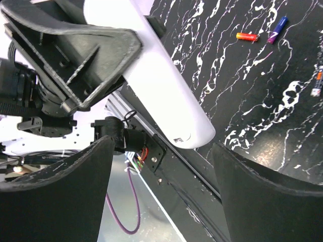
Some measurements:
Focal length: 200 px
- nearest to cam (the red-orange battery near x=247, y=37|the spot at x=305, y=74): the spot at x=305, y=74
- nearest to cam (the spot at x=72, y=180|the spot at x=174, y=176): the spot at x=72, y=180
- nearest to cam (the spot at x=234, y=80|the spot at x=181, y=78): the spot at x=181, y=78
- nearest to cam (the spot at x=12, y=115|the spot at x=260, y=112): the spot at x=12, y=115
- the red-orange battery near x=247, y=37 distance from the spot at x=260, y=112: 14.7 cm
- straight-line distance the spot at x=174, y=176 to the spot at x=72, y=180: 39.5 cm
